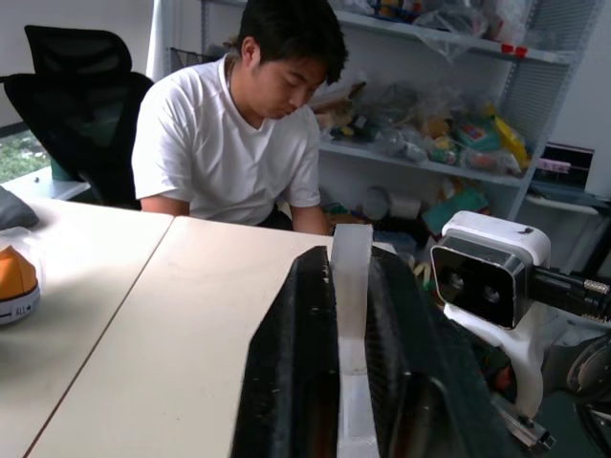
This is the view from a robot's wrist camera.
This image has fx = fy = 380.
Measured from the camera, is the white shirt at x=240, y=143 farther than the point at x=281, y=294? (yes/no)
yes

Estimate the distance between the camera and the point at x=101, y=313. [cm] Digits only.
40.3

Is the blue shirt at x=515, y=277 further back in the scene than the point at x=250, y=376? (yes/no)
not found

